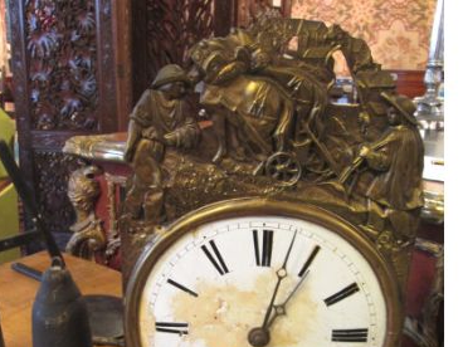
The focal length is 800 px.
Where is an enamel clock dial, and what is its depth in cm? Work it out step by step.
Position in the image: (262, 318)
Edge pixels: (128, 311), (393, 328)
Size in the image = sqrt((393 - 128)^2 + (328 - 311)^2) = 266 px
Real size ≈ 25.8 cm
Distance from the camera = focal length * real size / size in the image = 800 * 25.8 / 266 = 77.6 cm
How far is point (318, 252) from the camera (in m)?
0.761
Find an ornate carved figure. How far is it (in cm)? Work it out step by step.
Position in the image: (157, 138)
Edge pixels: (139, 218), (175, 66)
Size in the image = sqrt((175 - 139)^2 + (218 - 66)^2) = 156 px
Real size ≈ 14.8 cm
Distance from the camera = focal length * real size / size in the image = 800 * 14.8 / 156 = 75.9 cm
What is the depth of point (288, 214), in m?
0.753
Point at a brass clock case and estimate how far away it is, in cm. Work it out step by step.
Position in the image: (242, 213)
Edge pixels: (126, 301), (400, 326)
Size in the image = sqrt((400 - 126)^2 + (326 - 301)^2) = 275 px
Real size ≈ 26.4 cm
Distance from the camera = focal length * real size / size in the image = 800 * 26.4 / 275 = 76.8 cm
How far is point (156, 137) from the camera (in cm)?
75.9
